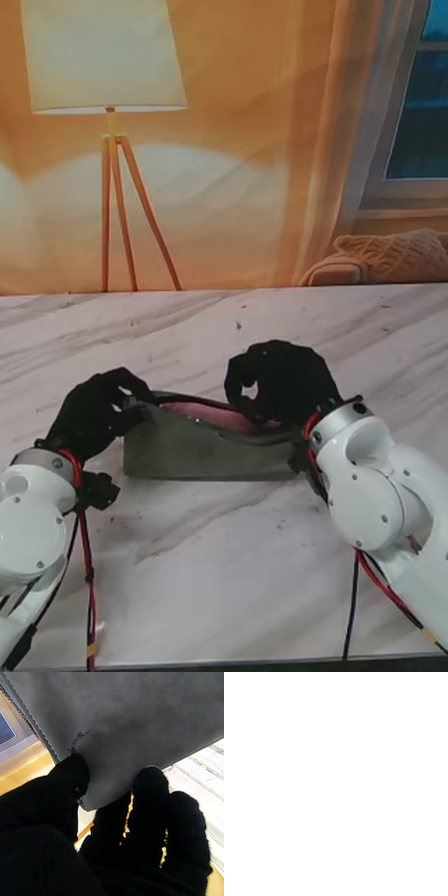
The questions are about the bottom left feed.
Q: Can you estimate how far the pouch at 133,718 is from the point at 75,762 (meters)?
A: 0.052 m.
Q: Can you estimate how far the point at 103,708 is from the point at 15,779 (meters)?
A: 0.488 m.
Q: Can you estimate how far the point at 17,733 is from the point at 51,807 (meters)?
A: 0.610 m.
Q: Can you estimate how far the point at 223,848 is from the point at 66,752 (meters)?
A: 0.410 m.
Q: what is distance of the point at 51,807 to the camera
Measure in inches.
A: 2.8 in.
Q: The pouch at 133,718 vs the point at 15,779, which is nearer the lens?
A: The pouch at 133,718.
